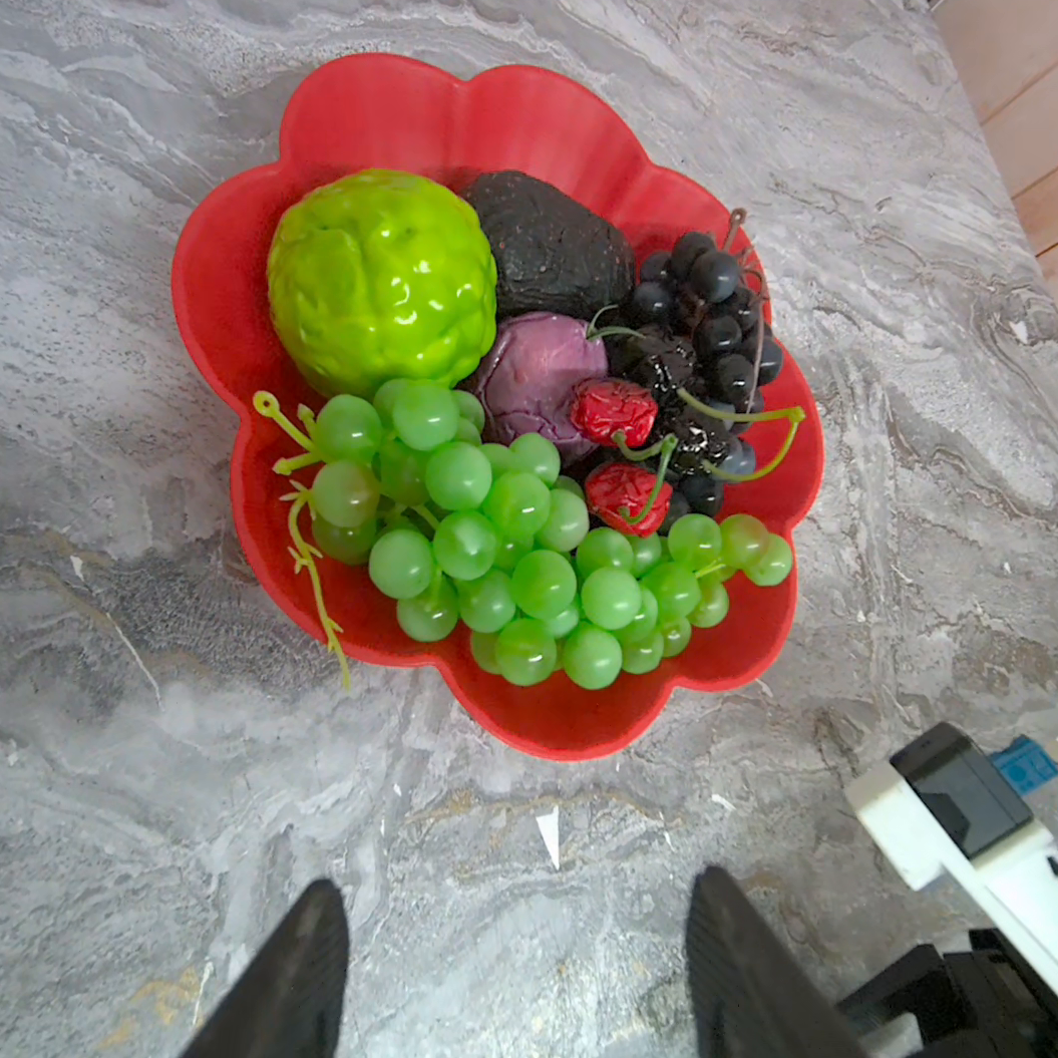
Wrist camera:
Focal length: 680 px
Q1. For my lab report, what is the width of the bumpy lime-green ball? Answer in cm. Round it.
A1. 7 centimeters wide.

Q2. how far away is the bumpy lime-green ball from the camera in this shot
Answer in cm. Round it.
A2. Looks like 20 centimeters.

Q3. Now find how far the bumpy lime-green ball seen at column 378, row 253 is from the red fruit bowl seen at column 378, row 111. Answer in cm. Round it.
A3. Around 9 centimeters, point to point.

